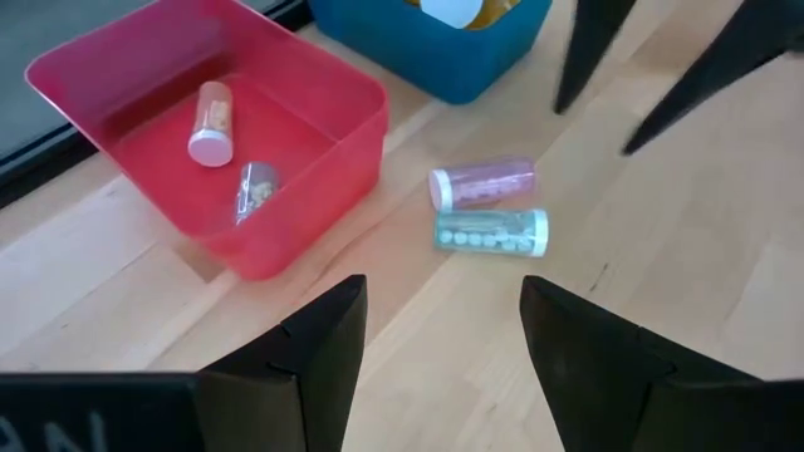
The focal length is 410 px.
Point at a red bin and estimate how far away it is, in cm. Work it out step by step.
Pixel: (329, 82)
Edge pixels: (140, 189), (292, 32)
Apparent size = sqrt((292 - 140)**2 + (189 - 32)**2) = 219 px
Physical size ~ 14.4 cm
Distance = focal length * physical size / apparent size = 410 * 14.4 / 219 = 27.0 cm
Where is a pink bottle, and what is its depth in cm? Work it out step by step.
Pixel: (483, 185)
Edge pixels: (430, 192), (534, 176)
Apparent size = sqrt((534 - 430)**2 + (192 - 176)**2) = 105 px
Physical size ~ 6.6 cm
Distance = focal length * physical size / apparent size = 410 * 6.6 / 105 = 25.8 cm
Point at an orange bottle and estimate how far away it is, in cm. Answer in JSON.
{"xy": [210, 123], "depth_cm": 26.8}
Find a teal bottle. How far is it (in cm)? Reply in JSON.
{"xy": [490, 234], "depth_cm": 23.5}
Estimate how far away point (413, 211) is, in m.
0.264
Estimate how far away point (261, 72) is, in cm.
30.6
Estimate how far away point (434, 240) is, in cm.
25.2
